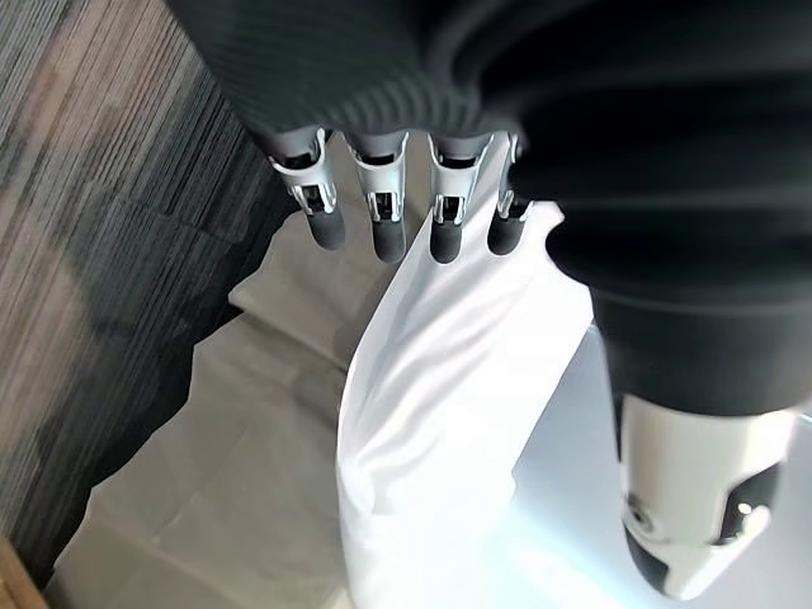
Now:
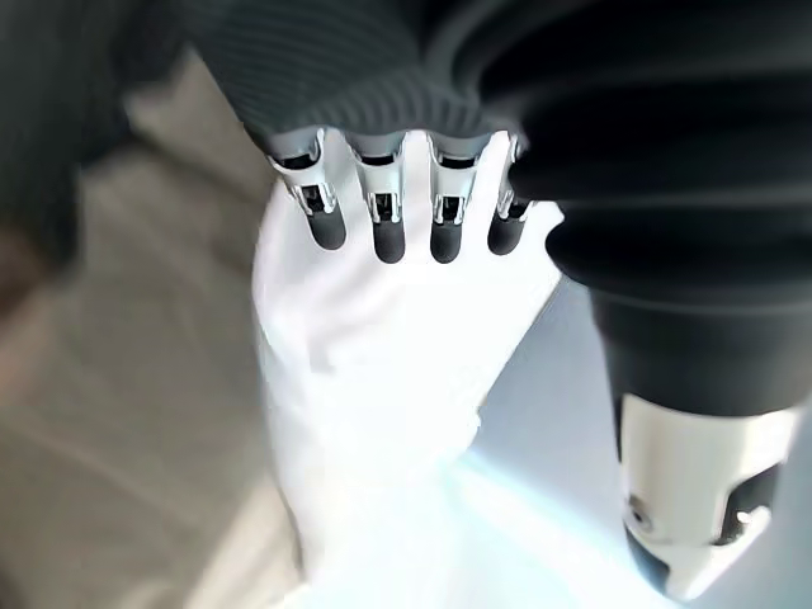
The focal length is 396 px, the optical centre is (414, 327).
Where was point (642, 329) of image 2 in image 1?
on the gripper
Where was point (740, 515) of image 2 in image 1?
on the gripper
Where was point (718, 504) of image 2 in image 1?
on the gripper
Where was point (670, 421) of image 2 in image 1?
on the gripper
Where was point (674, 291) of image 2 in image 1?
on the gripper
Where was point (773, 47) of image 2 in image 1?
on the gripper
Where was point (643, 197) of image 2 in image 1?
on the gripper
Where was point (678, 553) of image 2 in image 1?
on the gripper
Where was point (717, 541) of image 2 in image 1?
on the gripper
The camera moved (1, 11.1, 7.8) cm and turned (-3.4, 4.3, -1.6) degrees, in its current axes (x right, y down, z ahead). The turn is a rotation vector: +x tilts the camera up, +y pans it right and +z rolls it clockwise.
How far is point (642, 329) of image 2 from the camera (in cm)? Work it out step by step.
Same point in image 1: it moves with the camera, so can't triangulate
Depth by eye ≈ 6.2 cm
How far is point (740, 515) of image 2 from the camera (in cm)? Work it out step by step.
Same point in image 1: it moves with the camera, so can't triangulate
Depth by eye ≈ 6.7 cm
